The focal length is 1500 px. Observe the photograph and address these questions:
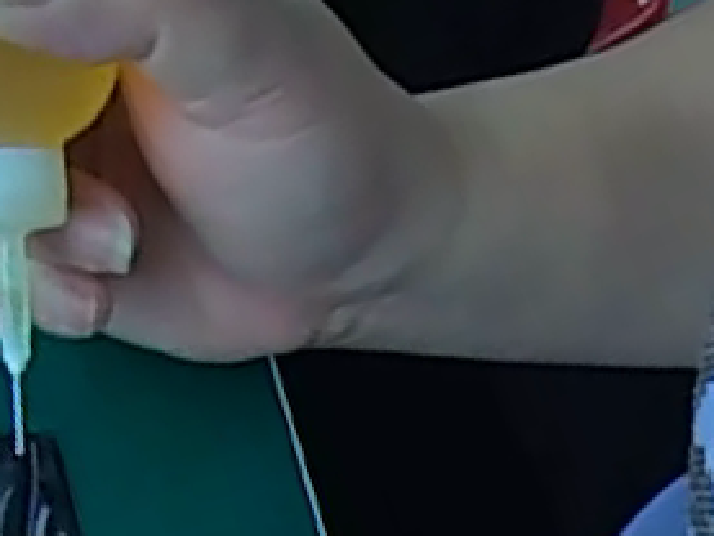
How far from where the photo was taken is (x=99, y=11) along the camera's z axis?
9.19 inches

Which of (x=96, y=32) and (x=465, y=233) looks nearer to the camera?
(x=96, y=32)

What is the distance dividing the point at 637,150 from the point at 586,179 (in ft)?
0.060

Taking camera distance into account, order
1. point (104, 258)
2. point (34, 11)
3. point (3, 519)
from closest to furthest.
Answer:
1. point (34, 11)
2. point (104, 258)
3. point (3, 519)

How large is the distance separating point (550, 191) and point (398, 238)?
4.2cm

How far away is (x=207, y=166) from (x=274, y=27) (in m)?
0.027

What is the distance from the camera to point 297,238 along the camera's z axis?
27.4 centimetres

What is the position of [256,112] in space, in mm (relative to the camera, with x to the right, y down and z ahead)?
(-17, -26, 253)

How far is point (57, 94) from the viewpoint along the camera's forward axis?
248 millimetres

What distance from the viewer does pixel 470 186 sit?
30.5 centimetres

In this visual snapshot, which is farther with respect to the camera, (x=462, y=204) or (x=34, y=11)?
(x=462, y=204)

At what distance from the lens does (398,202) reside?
0.288 m

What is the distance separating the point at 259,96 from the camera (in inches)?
9.89

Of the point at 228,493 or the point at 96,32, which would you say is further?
the point at 228,493

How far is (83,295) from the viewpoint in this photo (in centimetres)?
26.5

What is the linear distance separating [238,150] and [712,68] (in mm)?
154

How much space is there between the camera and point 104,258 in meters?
0.262

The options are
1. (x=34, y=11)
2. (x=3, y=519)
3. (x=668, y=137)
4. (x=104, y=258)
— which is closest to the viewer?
(x=34, y=11)

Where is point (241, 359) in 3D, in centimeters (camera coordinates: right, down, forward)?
(-2.4, 1.9, 30.9)

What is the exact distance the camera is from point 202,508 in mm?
298

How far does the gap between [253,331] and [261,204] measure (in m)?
0.046

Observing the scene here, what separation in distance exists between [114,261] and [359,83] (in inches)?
2.26

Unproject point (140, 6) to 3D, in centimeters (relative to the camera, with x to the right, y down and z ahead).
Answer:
(-3.4, -4.1, 23.4)
